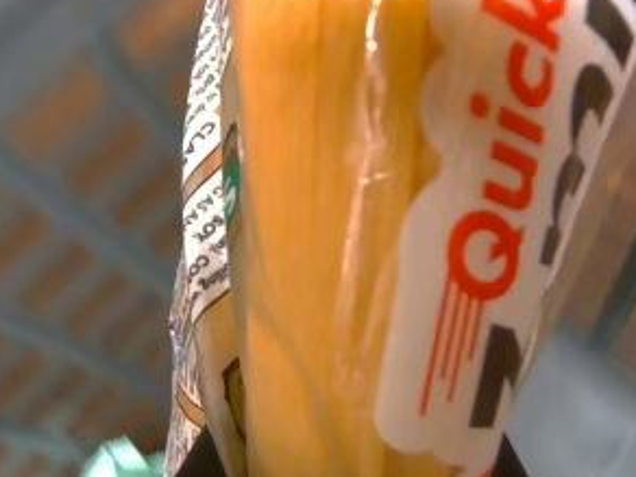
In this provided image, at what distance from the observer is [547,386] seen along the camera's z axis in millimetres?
320

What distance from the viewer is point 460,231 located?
0.056m

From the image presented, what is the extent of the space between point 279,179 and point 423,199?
0.011 metres

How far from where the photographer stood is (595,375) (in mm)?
313

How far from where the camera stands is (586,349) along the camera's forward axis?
312 millimetres

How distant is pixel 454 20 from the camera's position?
5.3 centimetres

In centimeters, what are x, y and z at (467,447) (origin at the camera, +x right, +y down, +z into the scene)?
(1.3, 1.7, 6.0)

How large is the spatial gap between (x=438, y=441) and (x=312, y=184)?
0.078 feet

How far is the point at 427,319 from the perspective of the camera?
0.188ft

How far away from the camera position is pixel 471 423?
0.060m

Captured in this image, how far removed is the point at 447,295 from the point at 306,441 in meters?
0.017

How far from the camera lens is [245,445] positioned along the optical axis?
0.067m

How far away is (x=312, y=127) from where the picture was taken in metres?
0.055

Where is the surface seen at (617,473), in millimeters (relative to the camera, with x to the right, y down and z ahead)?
(125, 98, 299)

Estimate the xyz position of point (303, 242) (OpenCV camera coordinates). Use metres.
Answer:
(-0.001, 0.000, 0.057)
